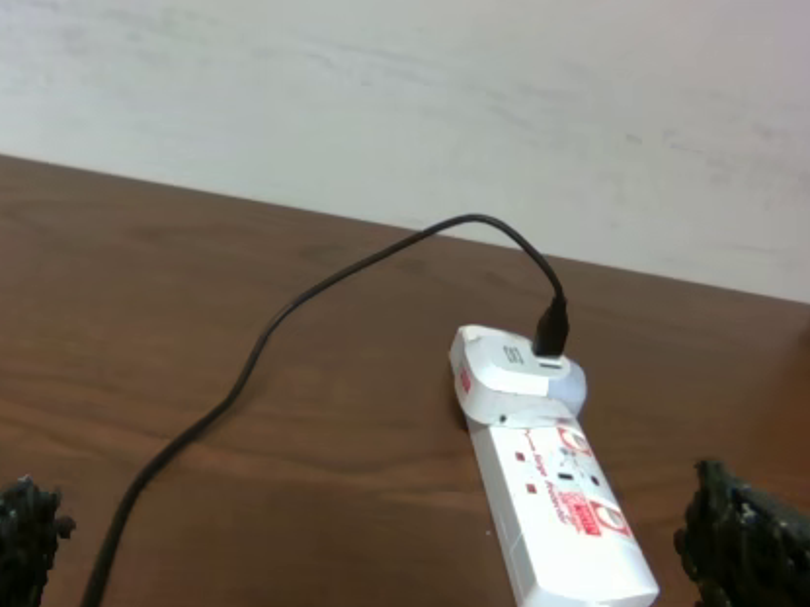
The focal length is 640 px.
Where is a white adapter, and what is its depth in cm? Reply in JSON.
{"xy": [580, 574], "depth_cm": 27.0}
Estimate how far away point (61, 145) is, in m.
0.569
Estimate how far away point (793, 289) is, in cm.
67.6
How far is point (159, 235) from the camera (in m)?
0.513
